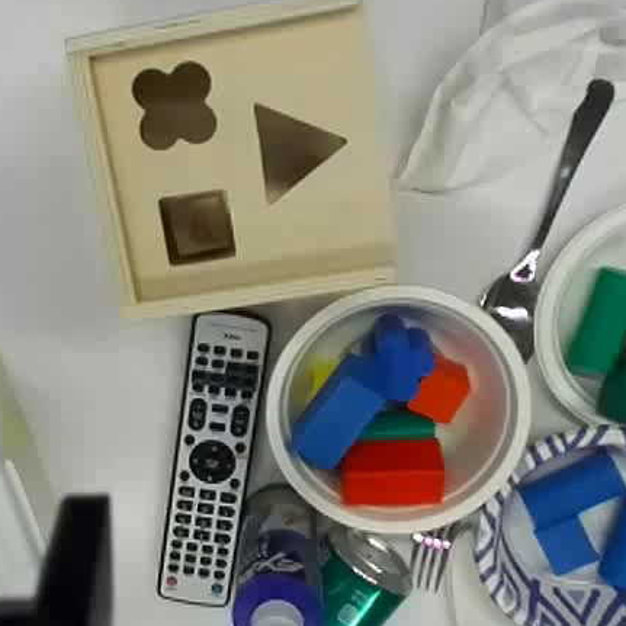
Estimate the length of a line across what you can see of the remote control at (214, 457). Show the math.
Physical size ≈ 4.7 cm
Edge pixels: (177, 452), (248, 463)
Size in the image = √((248 − 177)² + (463 − 452)²) = 72 px
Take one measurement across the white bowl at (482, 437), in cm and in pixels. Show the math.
Physical size ≈ 15.6 cm
Edge pixels: (266, 409), (529, 409)
Size in the image = 529 − 266 = 263 px
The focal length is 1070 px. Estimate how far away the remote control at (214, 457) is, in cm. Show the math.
Depth = focal length × physical size / size in the image = 1070 × 4.7 / 72 = 69.8 cm
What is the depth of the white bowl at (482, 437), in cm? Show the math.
Depth = focal length × physical size / size in the image = 1070 × 15.6 / 263 = 63.5 cm
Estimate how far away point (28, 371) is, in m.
0.70
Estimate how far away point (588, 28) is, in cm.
59.8
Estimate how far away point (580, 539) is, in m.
0.70
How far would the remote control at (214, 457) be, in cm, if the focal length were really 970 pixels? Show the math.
Depth = focal length × physical size / size in the image = 970 × 4.7 / 72 = 63.3 cm
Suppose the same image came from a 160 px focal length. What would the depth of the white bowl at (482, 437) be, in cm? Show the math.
Depth = focal length × physical size / size in the image = 160 × 15.6 / 263 = 9.5 cm
